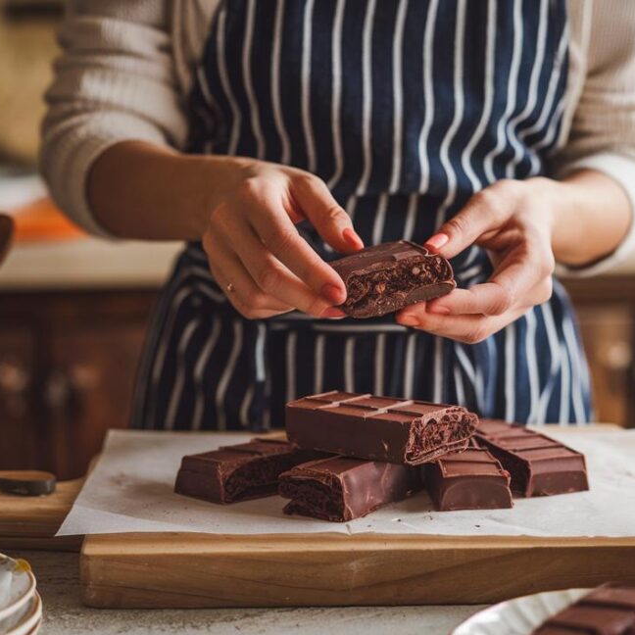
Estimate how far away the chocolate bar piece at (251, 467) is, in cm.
120.2
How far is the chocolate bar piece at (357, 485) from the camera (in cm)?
114.2
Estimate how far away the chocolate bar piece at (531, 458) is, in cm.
120.9
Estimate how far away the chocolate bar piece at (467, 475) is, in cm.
116.0
